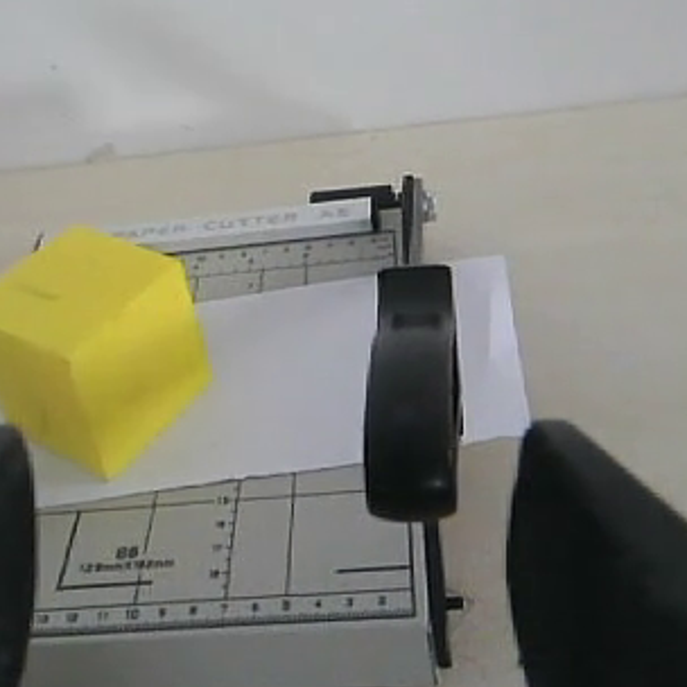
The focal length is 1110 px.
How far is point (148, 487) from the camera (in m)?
0.403
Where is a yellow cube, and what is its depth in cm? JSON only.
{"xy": [87, 340], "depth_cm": 38.3}
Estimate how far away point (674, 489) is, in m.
0.408
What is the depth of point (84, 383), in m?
0.385
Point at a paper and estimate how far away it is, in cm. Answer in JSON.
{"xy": [283, 410], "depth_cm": 42.3}
